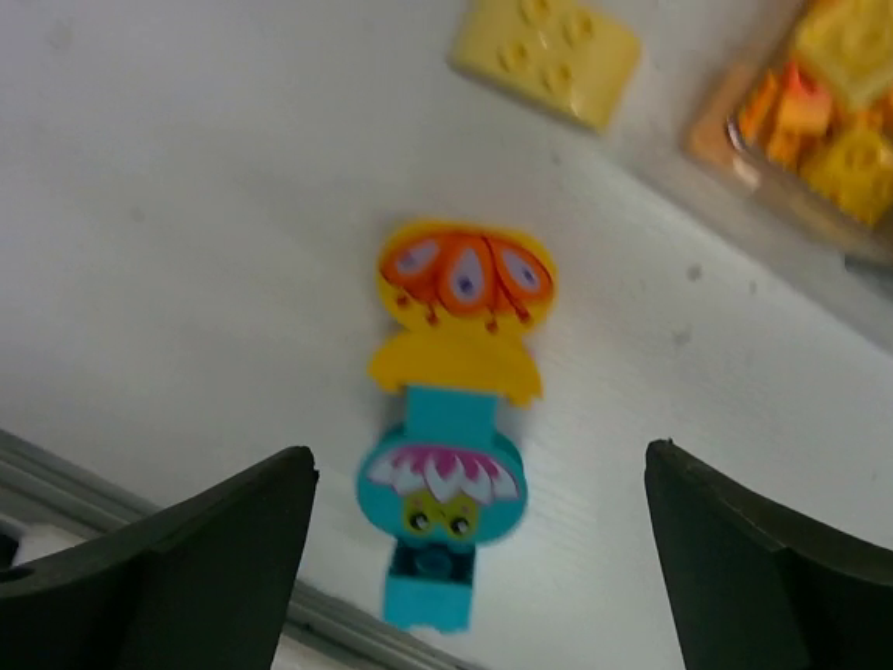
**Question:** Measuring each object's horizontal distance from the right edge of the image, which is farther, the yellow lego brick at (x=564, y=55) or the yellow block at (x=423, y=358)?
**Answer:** the yellow block

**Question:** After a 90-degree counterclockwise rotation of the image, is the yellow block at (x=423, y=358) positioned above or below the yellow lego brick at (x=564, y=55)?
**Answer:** below

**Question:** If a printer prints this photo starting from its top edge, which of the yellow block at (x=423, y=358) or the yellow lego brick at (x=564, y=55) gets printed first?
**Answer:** the yellow lego brick

